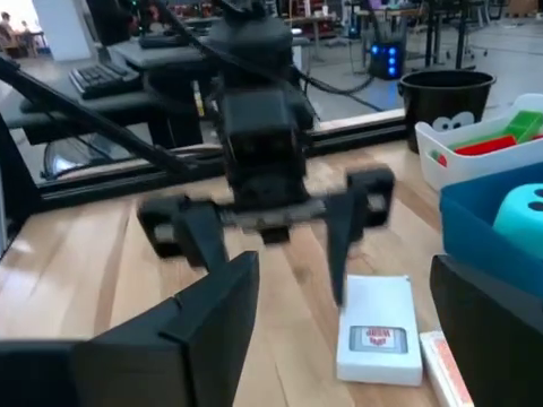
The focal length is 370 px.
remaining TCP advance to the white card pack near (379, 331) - 0.136 m.
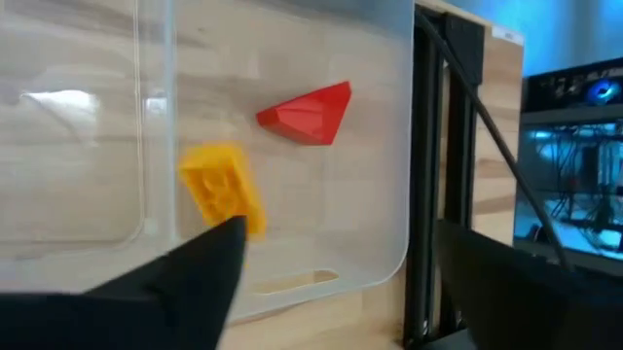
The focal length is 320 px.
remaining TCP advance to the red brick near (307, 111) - 0.117 m.
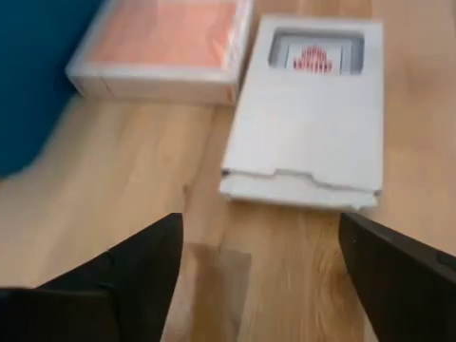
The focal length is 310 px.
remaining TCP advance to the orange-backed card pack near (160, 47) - 0.076 m.
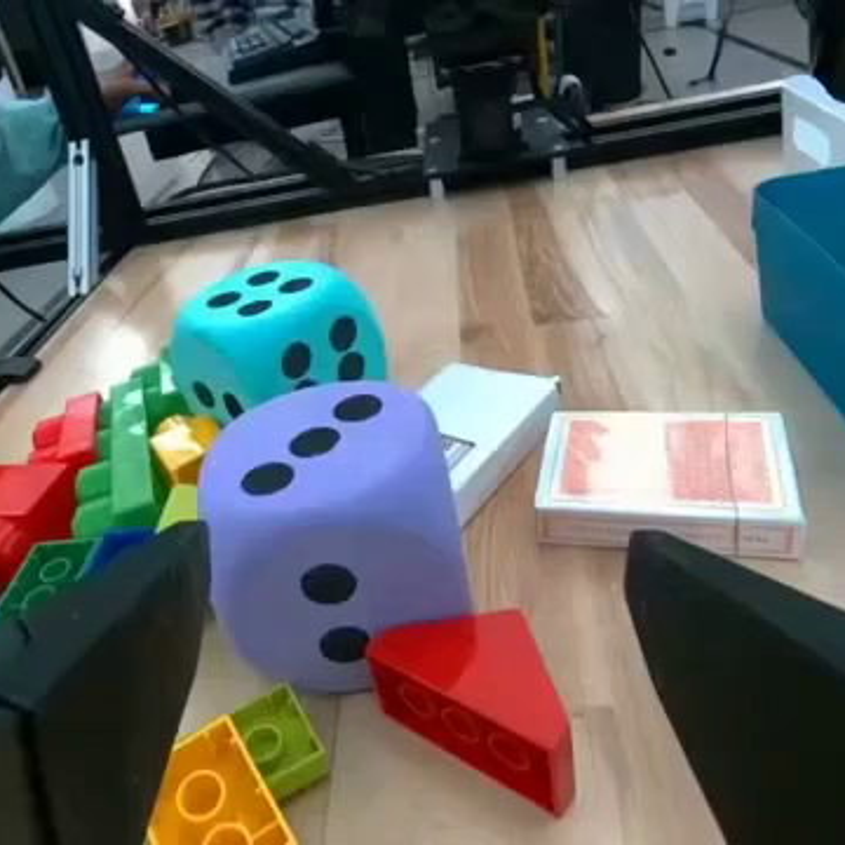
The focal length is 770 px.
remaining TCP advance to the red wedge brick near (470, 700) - 0.075 m.
